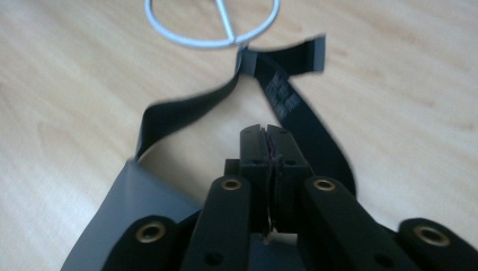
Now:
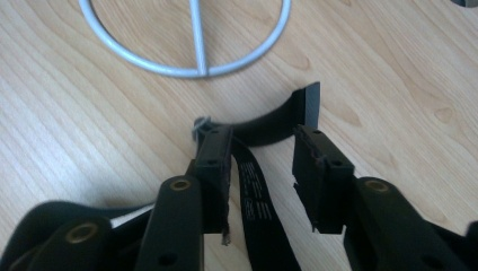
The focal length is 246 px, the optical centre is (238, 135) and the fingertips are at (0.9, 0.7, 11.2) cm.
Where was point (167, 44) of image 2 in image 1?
[206, 33]
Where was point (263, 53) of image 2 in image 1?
[269, 24]
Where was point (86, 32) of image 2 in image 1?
[155, 34]
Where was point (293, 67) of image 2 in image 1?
[291, 29]
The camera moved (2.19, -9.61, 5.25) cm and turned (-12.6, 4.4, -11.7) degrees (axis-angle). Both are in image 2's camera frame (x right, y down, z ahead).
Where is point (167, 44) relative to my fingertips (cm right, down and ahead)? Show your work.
Same point in image 1: (206, 33)
Lens distortion: small
Corrected for the turn = (206, 33) rotated by (12.6, -4.4, 11.7) degrees = (212, -47)
Shift in y = -47 - 44 = -91 px
Pixels from centre = -47 - 135 = -182 px
Depth = (focal length × move down - pixels from centre × move ahead) / shift = (246 × (-9.61) - (-182) × 5.25) / (-91) = (-2364.06 - (-955.5)) / (-91) = -1408.56 / (-91) = 15.5 cm
Right of the camera = (x - centre x) × depth / focal length = (167 - 238) × 15.5 / 246 = -4.5 cm
Down from the camera = (y - centre y) × depth / focal length = (44 - 135) × 15.5 / 246 = -5.7 cm
From the fingertips = (right, down, depth) - fingertips = (-4.5, -5.7, 15.5) - (0.9, 0.7, 11.2) = (-5.4, -6.4, 4.3) cm
Would closing now pinch that exact spot? no
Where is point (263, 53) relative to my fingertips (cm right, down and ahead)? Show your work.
Same point in image 1: (269, 24)
Lens distortion: small
Corrected for the turn = (269, 24) rotated by (12.6, -4.4, 11.7) degrees = (283, -39)
Shift in y = -39 - 53 = -92 px
Pixels from centre = -39 - 135 = -174 px
Depth = (focal length × move down - pixels from centre × move ahead) / shift = (246 × (-9.61) - (-174) × 5.25) / (-92) = (-2364.06 - (-913.5)) / (-92) = -1450.56 / (-92) = 15.8 cm
Right of the camera = (x - centre x) × depth / focal length = (263 - 238) × 15.8 / 246 = 1.6 cm
Down from the camera = (y - centre y) × depth / focal length = (53 - 135) × 15.8 / 246 = -5.3 cm
From the fingertips = (right, down, depth) - fingertips = (1.6, -5.3, 15.8) - (0.9, 0.7, 11.2) = (0.7, -6.0, 4.6) cm
Would closing now pinch that exact spot? no
